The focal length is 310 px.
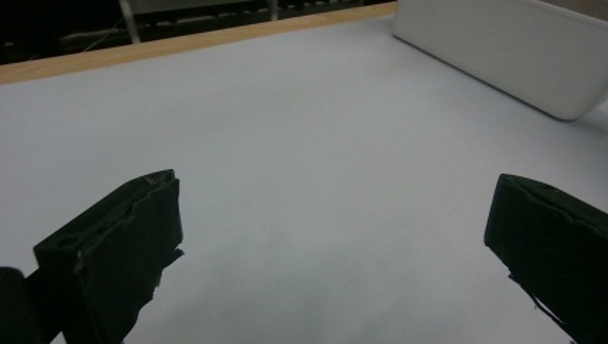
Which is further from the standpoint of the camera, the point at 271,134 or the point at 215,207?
the point at 271,134

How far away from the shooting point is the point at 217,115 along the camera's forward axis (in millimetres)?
293

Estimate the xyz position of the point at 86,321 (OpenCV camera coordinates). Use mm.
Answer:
(-39, 27, 56)

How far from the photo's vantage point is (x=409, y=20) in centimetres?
42.2

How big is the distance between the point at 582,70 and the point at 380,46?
0.224m

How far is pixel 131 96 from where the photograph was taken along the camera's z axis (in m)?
0.305

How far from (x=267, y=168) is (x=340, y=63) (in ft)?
0.670

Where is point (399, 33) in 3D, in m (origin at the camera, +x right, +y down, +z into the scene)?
(0.137, -0.200, 0.445)

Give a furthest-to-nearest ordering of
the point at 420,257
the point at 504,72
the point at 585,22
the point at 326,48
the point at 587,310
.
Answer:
1. the point at 326,48
2. the point at 504,72
3. the point at 585,22
4. the point at 420,257
5. the point at 587,310

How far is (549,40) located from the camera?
30.0 centimetres

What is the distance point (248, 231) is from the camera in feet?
0.673

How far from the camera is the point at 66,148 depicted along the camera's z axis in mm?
247

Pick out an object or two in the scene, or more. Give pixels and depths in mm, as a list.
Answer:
- tray [501, 49]: 340 mm

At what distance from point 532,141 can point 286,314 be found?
0.937 ft

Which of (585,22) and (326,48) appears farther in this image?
(326,48)

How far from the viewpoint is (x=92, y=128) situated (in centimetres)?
26.7

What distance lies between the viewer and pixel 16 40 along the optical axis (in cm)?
144.0

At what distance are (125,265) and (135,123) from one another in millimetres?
247
